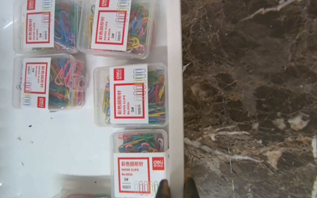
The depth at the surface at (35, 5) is 16.9 cm.
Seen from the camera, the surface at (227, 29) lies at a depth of 14.4 cm.
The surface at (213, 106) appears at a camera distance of 14.8 cm.
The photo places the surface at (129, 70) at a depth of 14.1 cm.
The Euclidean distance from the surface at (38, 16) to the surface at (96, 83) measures 8.3 cm.
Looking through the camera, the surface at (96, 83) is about 15.9 cm away.
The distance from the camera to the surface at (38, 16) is 16.8 cm.
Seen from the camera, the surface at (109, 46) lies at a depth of 14.7 cm.
